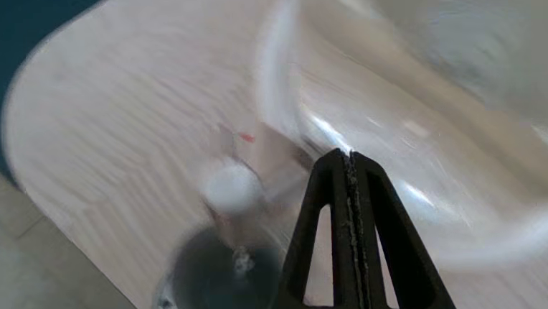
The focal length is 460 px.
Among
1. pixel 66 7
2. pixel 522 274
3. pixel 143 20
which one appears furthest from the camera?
pixel 66 7

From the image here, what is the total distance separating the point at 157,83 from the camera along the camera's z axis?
554 mm

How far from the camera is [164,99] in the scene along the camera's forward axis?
0.55 m

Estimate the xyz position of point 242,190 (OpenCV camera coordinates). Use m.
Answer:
(-0.015, 0.017, 0.220)

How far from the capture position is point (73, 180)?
1.644ft

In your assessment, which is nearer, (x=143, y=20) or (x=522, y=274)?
(x=522, y=274)

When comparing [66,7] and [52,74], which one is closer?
[52,74]

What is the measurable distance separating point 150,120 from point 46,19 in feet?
1.74

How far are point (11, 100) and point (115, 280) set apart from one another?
0.785ft

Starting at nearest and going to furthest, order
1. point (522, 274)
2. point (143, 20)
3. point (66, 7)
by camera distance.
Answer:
1. point (522, 274)
2. point (143, 20)
3. point (66, 7)

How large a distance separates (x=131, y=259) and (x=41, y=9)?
0.67 metres

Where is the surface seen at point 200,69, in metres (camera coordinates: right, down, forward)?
(-0.087, -0.100, 0.564)

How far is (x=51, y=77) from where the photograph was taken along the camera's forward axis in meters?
0.55

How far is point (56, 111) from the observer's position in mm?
533

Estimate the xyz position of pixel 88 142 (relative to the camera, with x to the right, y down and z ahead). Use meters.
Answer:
(-0.203, -0.012, 0.520)

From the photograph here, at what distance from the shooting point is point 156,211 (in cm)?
49.1

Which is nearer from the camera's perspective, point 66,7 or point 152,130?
point 152,130

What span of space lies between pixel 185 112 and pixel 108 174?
10.9 centimetres

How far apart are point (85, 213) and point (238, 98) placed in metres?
0.21

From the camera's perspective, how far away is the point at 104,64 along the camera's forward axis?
56.1 cm

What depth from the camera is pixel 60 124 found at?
1.729ft

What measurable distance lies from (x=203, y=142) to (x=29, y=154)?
184mm

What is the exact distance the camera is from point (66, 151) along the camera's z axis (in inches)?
20.26
